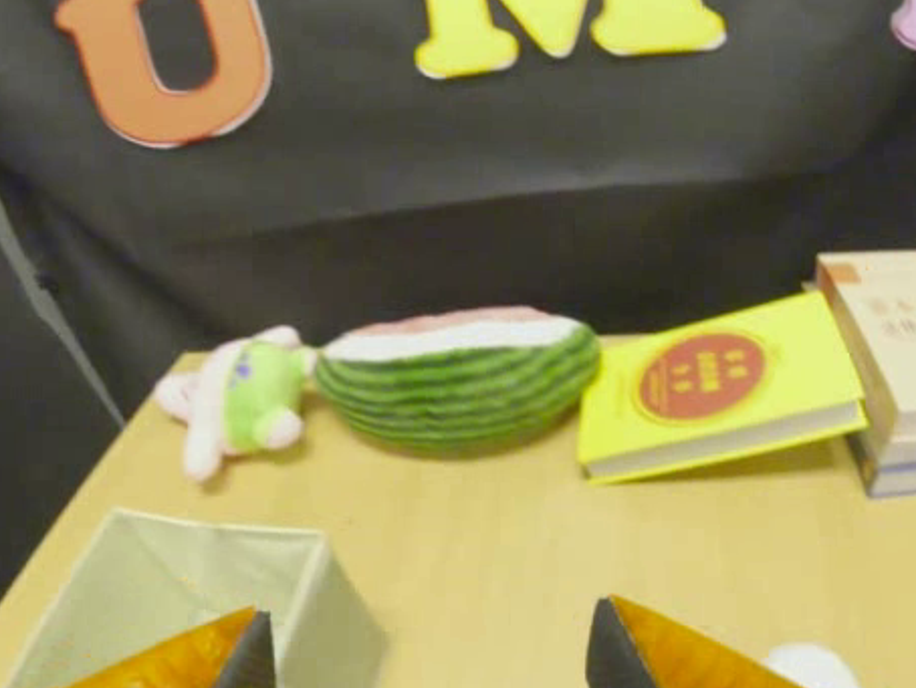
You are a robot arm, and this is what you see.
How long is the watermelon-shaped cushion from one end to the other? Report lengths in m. 0.274 m
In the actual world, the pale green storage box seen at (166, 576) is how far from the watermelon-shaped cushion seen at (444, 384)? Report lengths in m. 0.319 m
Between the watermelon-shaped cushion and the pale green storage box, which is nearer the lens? the pale green storage box
